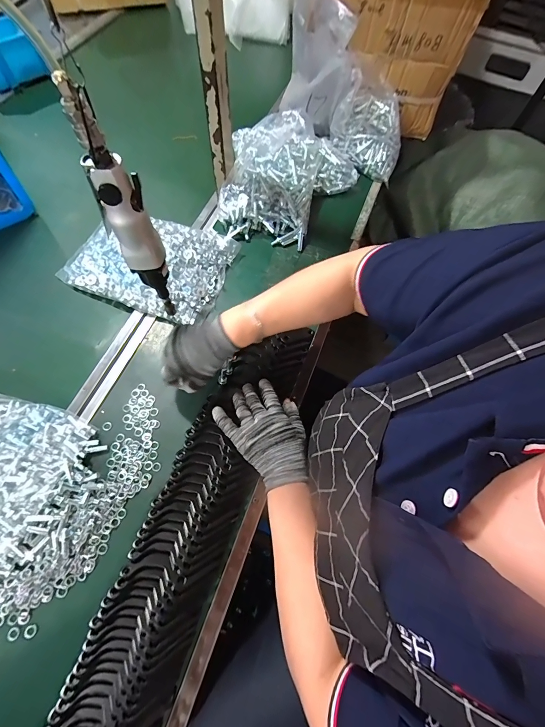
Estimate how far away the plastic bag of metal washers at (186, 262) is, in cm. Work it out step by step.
Edge pixels: (87, 239), (222, 288)
Real size parallel to the image plane ≈ 26.0 cm
Size in the image = √((222 − 87)² + (288 − 239)²) = 144 px
Focal length ≈ 320 px
Depth = focal length × real size ÷ size in the image = 320 × 26.0 ÷ 144 = 57.8 cm
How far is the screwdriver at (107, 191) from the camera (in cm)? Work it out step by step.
Edge pixels: (80, 85), (168, 315)
Real size parallel to the image plane ≈ 30.2 cm
Size in the image = √((168 − 80)² + (315 − 85)²) = 246 px
Depth = focal length × real size ÷ size in the image = 320 × 30.2 ÷ 246 = 39.3 cm
